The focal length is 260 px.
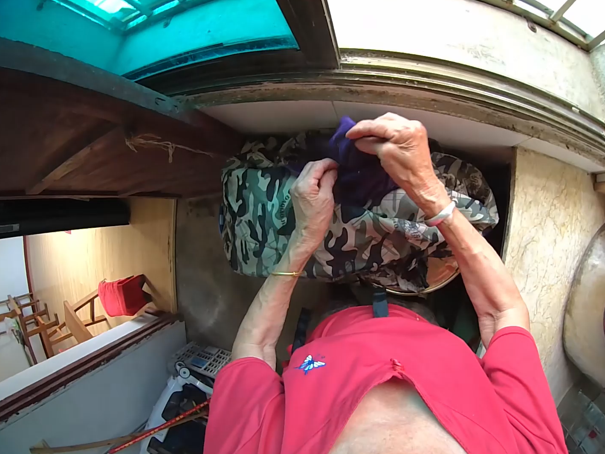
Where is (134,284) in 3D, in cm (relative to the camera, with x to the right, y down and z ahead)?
(-112.3, 36.8, 146.1)

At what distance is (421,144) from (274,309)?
12.03 inches

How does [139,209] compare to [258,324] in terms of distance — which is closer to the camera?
[258,324]

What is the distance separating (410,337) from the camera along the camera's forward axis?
0.944 feet

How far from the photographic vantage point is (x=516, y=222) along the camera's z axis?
35.1 centimetres

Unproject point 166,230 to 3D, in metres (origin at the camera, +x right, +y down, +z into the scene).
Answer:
(-0.873, 0.014, 1.535)

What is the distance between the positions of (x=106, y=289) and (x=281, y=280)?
1.679m

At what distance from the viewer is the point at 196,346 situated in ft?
4.892

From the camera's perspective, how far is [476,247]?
0.866 feet

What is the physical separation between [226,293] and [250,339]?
3.935ft

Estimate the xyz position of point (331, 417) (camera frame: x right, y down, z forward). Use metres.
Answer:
(0.022, 0.167, 0.186)

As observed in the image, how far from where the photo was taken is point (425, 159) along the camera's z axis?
0.272 m

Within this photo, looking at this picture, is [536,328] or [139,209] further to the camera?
[139,209]

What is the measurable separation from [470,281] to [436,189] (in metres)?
0.129

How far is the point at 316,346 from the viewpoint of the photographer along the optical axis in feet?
1.008

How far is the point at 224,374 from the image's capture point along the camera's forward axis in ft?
0.986

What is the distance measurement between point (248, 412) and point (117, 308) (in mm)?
1644

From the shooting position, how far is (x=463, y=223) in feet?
0.898

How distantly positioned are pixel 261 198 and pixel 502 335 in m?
0.457

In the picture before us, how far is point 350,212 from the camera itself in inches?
16.58
